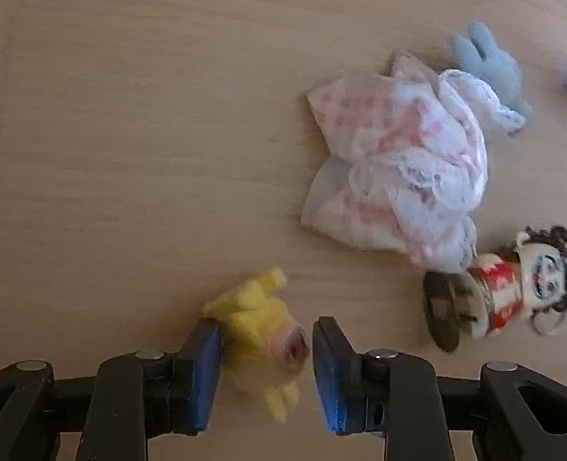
Input: Does point (x=30, y=438) appear deeper in the image than point (x=234, y=22)?
Output: no
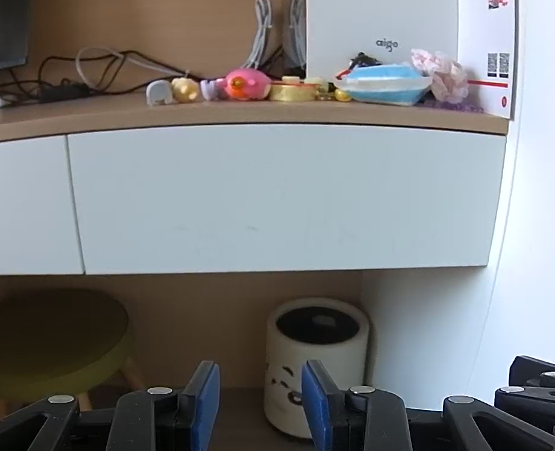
Input: Does point (x=88, y=311) appear deeper in the image than point (x=485, y=147)?
Output: yes
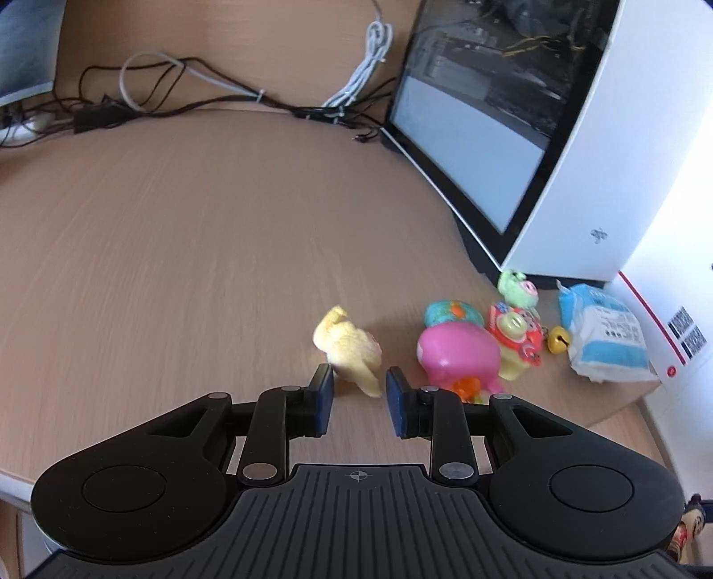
Input: Does point (x=389, y=159) appear deeper in the image than point (x=218, y=231)?
Output: yes
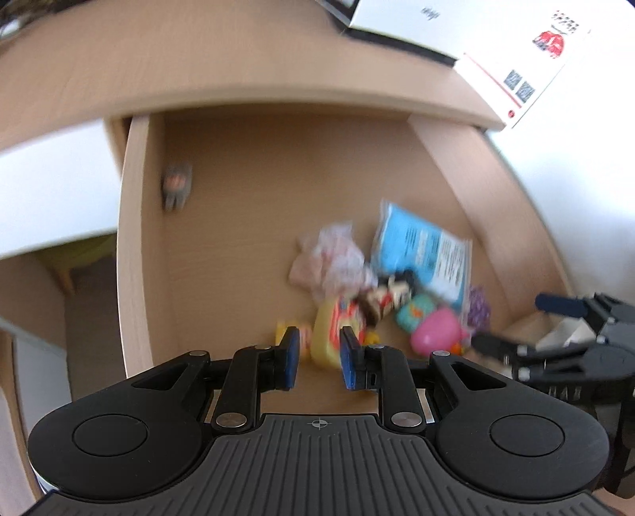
Input: Does point (x=504, y=200) appear deeper in the image than point (x=80, y=188)?
Output: yes
